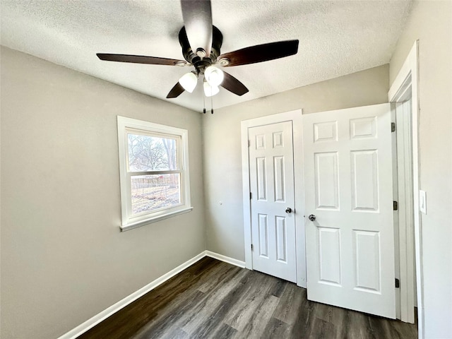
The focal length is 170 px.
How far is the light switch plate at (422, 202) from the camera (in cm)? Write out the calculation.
Opposite edges: (422, 190), (423, 213)
Physical size ≈ 12.7 cm
Apparent size = √((423 − 422)² + (213 − 190)²) = 23 px
Distance = focal length × physical size / apparent size = 170 × 12.7 / 23 = 93.9 cm
